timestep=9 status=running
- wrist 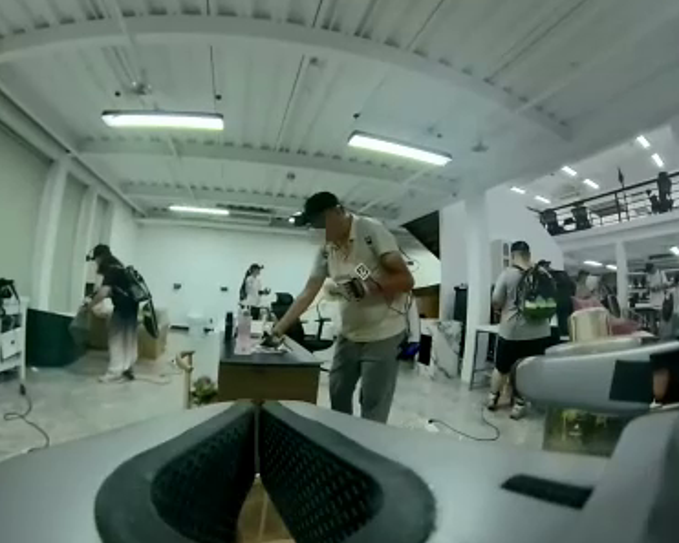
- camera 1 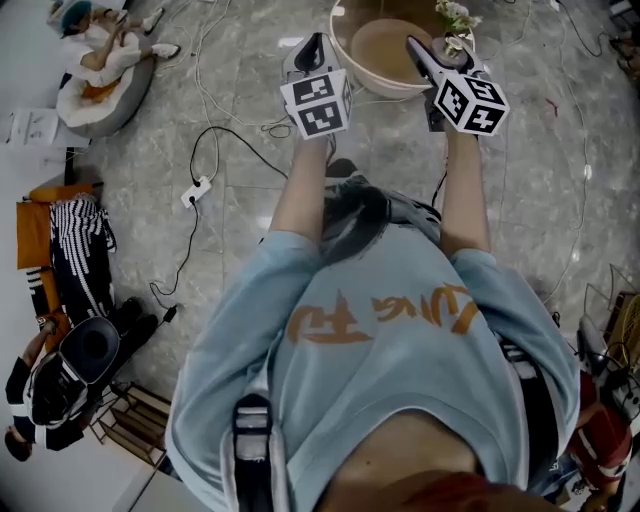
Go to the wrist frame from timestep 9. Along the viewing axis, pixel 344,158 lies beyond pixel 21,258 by 1.82 metres.
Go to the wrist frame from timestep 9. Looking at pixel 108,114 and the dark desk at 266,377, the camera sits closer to the dark desk at 266,377.
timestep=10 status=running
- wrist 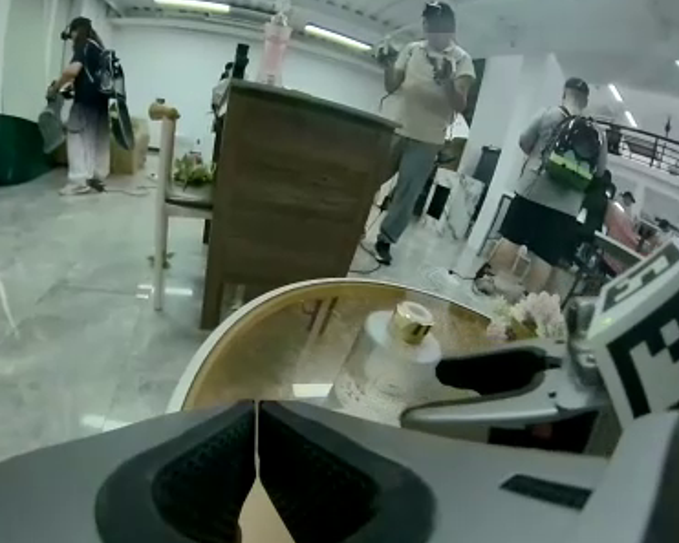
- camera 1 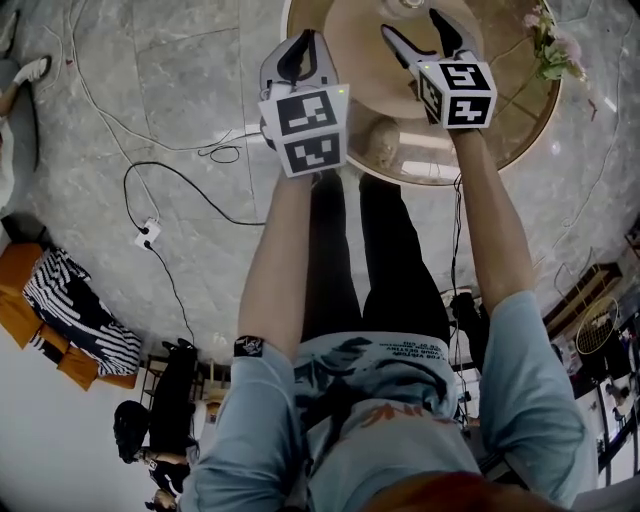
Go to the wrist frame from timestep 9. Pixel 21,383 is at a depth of 1.25 metres.
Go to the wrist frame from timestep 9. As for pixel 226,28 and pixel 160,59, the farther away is pixel 160,59.
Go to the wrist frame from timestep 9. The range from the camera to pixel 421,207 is 4.96 metres.
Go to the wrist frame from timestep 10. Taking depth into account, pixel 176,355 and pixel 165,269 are 0.52 metres apart.
